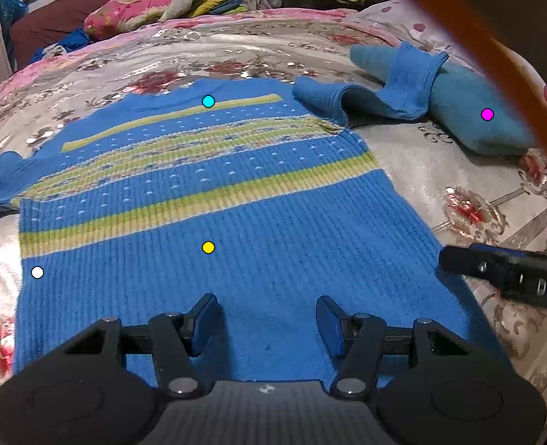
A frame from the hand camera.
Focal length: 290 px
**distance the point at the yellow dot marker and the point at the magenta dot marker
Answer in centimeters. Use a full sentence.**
The estimated distance from the point at the magenta dot marker to the point at the yellow dot marker is 37.8 cm.

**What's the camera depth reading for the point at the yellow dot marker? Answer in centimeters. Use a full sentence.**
The image puts the point at the yellow dot marker at a depth of 18.9 cm.

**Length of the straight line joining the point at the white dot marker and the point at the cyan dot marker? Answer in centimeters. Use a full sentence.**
In the real scene, the point at the white dot marker and the point at the cyan dot marker are separated by 27.4 cm, point to point.

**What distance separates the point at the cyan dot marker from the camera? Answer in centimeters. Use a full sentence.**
Seen from the camera, the point at the cyan dot marker lies at a depth of 33.2 cm.

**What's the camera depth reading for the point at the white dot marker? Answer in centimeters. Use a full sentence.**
The camera's distance to the point at the white dot marker comes out to 16.0 cm.

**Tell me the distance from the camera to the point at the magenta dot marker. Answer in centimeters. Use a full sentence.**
Seen from the camera, the point at the magenta dot marker lies at a depth of 28.0 cm.

